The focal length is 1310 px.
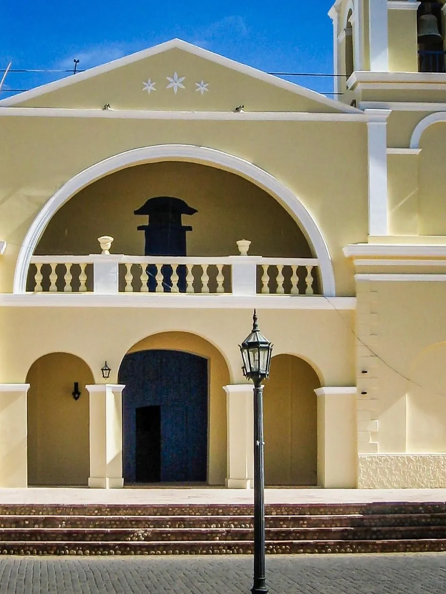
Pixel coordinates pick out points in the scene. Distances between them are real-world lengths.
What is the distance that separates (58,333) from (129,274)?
1510mm

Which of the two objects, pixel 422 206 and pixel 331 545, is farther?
pixel 422 206

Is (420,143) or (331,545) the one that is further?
(420,143)

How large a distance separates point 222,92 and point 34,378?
5876 mm

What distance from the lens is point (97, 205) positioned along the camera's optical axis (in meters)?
23.7

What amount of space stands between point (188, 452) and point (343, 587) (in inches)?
335

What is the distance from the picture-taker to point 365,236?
22.2 metres

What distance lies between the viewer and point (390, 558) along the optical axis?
17.1 m

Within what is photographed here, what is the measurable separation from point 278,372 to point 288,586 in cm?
875

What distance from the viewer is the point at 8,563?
53.5ft

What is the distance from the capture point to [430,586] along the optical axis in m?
14.7

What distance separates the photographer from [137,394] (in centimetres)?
2300

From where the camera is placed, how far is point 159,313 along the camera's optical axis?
21488 millimetres

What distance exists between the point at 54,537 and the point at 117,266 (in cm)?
554

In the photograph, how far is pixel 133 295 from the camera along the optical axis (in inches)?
840

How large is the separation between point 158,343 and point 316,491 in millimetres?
3839

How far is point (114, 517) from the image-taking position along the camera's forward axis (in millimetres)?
17896

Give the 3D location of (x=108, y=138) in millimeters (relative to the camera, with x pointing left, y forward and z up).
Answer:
(1924, 21818, 2656)

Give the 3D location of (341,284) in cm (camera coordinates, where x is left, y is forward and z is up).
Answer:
(-198, 2206, 21)

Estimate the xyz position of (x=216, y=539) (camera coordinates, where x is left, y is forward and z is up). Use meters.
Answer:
(0.09, 17.54, -3.20)

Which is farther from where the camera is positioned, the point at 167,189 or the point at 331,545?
the point at 167,189
